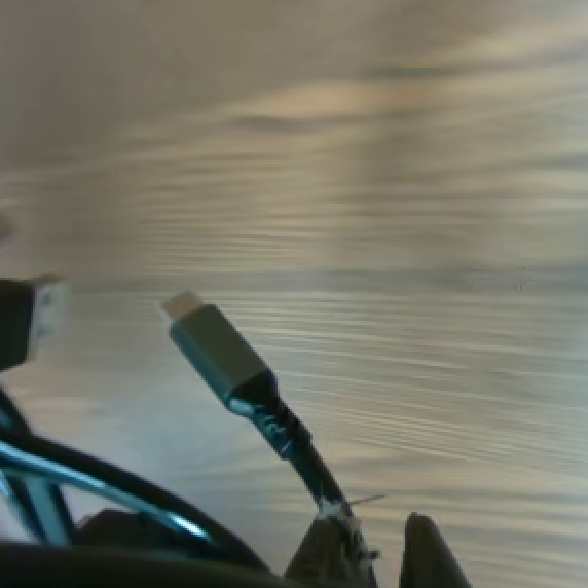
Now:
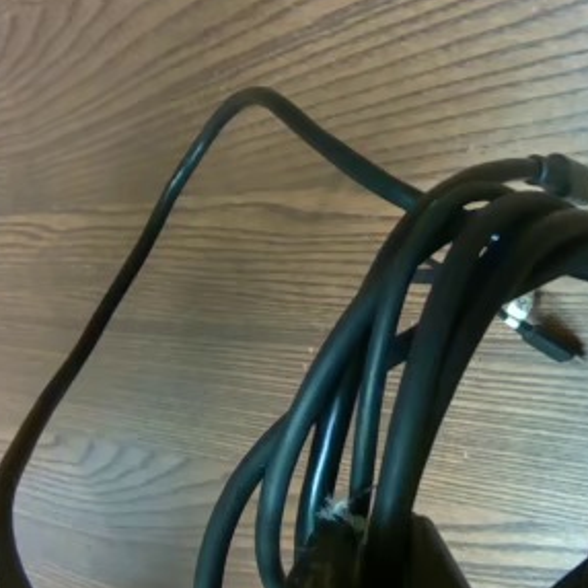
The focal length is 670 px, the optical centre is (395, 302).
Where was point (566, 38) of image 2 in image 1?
out of view
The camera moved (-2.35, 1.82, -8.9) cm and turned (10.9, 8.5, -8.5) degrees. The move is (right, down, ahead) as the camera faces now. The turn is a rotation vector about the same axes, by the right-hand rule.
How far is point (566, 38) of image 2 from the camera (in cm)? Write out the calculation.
Match in image 1: out of view, so can't triangulate
Depth by eye ≈ 26.1 cm
